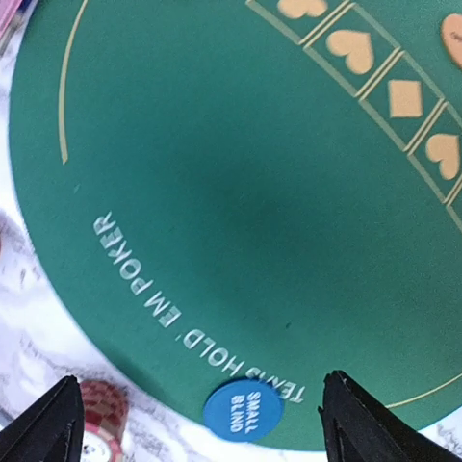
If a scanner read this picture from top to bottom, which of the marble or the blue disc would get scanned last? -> the blue disc
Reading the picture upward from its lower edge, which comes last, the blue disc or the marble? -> the marble
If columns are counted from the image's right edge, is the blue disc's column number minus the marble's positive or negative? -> negative
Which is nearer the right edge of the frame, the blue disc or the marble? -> the blue disc
